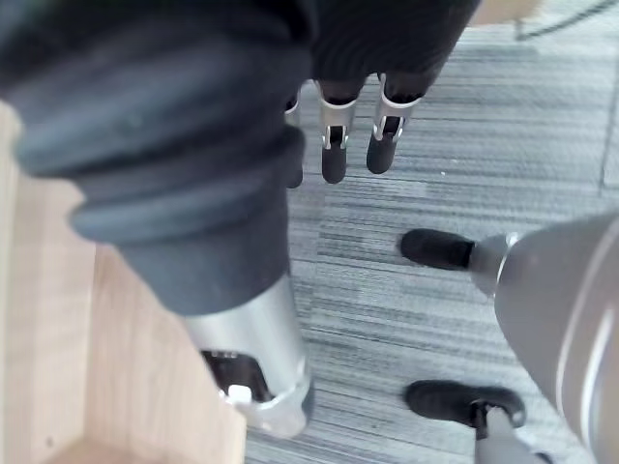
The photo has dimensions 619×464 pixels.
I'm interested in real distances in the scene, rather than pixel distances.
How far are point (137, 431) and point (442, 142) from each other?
2.832 feet

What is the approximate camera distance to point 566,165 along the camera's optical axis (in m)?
0.501

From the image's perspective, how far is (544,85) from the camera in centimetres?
50.8

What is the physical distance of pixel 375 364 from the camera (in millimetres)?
580

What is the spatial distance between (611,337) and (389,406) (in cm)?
49.4

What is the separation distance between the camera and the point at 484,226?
21.00 inches

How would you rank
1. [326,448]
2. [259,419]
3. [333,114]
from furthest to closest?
[326,448]
[333,114]
[259,419]

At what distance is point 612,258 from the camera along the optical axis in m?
0.166

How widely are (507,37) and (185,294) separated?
0.724 meters

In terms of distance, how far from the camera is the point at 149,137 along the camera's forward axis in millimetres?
46

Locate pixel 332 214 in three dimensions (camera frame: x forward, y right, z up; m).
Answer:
(0.602, 0.065, 0.061)

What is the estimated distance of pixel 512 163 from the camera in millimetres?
522

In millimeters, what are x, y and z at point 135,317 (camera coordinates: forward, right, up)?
(632, -353, -159)

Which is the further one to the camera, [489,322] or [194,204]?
[489,322]

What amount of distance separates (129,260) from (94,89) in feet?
0.111

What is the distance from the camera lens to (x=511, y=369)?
1.714 feet

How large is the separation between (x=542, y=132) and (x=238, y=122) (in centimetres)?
65.7

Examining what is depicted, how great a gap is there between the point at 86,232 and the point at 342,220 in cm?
54.8

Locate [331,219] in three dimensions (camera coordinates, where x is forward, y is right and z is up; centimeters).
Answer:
(60.2, 6.3, 4.9)

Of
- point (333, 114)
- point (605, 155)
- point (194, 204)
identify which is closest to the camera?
point (194, 204)

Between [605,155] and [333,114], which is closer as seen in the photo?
[333,114]

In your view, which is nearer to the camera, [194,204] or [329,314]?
[194,204]

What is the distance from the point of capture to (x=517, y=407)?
0.505m
